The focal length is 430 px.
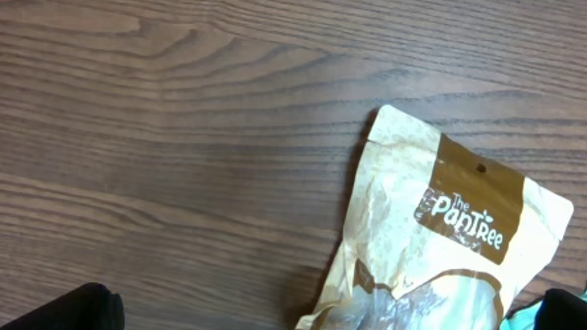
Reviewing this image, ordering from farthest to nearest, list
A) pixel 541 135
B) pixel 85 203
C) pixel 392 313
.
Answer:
pixel 85 203 > pixel 541 135 > pixel 392 313

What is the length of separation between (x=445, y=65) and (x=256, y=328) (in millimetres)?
223

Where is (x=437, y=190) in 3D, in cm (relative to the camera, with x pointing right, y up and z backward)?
(8.7, -1.5, -25.5)

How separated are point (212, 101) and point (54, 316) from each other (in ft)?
0.756

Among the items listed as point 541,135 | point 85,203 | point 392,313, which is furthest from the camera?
point 85,203

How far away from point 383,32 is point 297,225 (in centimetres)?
14.5

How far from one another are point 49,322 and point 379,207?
20.2 cm

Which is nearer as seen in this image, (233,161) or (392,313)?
(392,313)

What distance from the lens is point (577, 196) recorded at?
0.931ft

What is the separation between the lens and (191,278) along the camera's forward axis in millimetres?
303

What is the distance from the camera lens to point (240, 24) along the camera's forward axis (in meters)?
0.296

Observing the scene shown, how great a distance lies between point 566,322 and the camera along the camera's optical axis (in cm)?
8.1

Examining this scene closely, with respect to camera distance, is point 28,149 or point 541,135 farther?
point 28,149

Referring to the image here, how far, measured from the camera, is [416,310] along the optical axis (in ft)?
0.856

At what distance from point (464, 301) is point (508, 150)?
10.7 cm

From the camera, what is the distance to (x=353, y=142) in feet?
0.962

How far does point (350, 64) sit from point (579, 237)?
0.199 meters

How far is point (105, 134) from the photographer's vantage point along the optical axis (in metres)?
0.305

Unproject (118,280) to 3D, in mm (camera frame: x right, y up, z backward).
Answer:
(-121, -80, -306)

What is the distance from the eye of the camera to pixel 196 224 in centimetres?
30.2

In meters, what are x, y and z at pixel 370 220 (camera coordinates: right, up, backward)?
(0.047, -0.034, -0.259)

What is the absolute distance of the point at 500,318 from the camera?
27.4 centimetres
